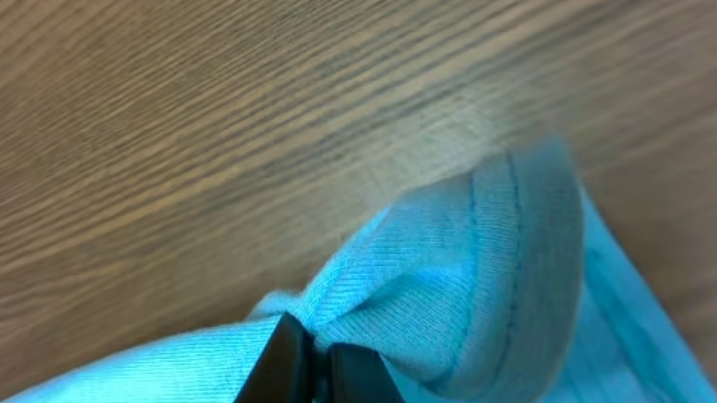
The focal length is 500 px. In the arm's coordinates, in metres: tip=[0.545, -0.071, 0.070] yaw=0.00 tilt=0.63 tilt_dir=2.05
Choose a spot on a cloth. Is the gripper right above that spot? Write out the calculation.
Cloth: pixel (500, 356)
Going straight down, the gripper lands at: (388, 289)
Gap right in the image ~ 0.034 m
Gap up in the image ~ -0.016 m
Image right, in the arm's axes = (cos(yaw), sin(yaw)) = (cos(0.00), sin(0.00)) = (1.000, 0.000)
Image up, in the arm's axes = (-sin(yaw), cos(yaw)) = (0.000, 1.000)
Move = gap right * image right + gap up * image up = 0.034 * (1.000, 0.000) + (-0.016) * (0.000, 1.000) = (0.034, -0.016) m
Target = tip + move = (0.545, -0.071) + (0.034, -0.016) = (0.579, -0.087) m
Length of the move = sqrt(0.034**2 + (-0.016)**2) = 0.038 m
Lined up (within 0.02 m)? 0.038 >= 0.02, so no
